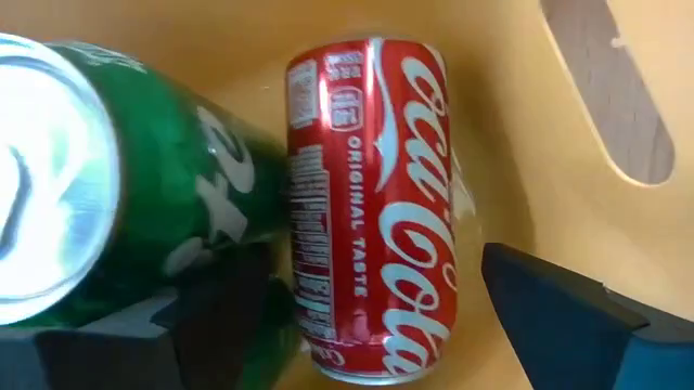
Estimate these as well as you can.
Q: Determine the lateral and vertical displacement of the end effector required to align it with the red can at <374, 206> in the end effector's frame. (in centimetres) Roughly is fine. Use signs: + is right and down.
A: (+0, -2)
